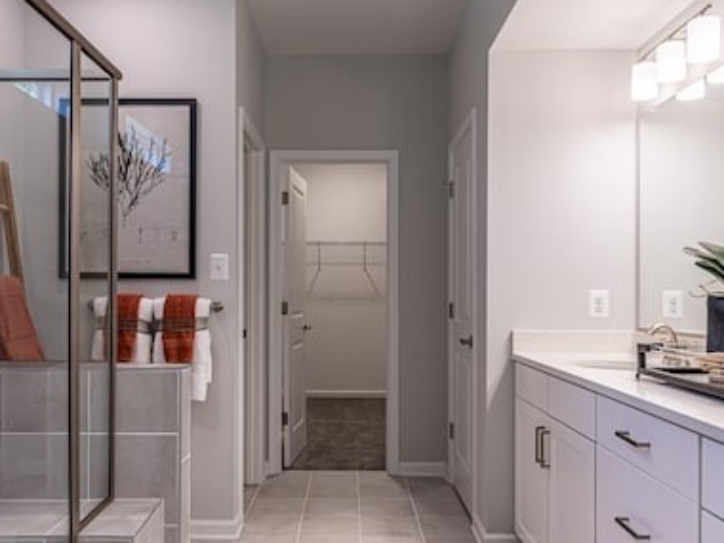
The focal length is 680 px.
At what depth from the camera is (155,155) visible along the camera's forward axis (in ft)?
10.0

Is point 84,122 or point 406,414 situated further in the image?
point 406,414

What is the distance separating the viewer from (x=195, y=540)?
3.03 m

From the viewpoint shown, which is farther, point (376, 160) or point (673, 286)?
point (376, 160)

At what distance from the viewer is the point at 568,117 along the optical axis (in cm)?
299

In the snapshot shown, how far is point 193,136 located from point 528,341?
174 centimetres

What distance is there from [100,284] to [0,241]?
50 cm

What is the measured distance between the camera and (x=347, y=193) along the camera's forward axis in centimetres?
734

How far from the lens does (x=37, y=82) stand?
173 cm

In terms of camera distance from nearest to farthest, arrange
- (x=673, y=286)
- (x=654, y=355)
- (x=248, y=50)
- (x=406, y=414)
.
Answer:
(x=654, y=355)
(x=673, y=286)
(x=248, y=50)
(x=406, y=414)

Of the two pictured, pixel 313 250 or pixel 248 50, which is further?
pixel 313 250

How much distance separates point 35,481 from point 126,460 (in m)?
0.46

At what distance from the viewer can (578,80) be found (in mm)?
2991

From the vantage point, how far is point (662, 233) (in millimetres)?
2759

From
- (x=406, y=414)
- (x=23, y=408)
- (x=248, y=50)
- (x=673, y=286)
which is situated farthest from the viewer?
(x=406, y=414)

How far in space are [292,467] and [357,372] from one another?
2960 mm

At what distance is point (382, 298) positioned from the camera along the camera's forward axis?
730 cm

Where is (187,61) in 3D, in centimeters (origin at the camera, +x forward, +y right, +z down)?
(309, -81, -97)

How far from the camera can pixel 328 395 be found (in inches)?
284

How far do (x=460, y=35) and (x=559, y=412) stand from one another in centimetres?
233

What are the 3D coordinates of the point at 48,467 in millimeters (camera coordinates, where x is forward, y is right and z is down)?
(1693, -808, 506)

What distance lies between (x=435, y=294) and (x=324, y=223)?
3284 mm

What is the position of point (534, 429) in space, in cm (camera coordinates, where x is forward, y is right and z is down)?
(264, 65, 60)
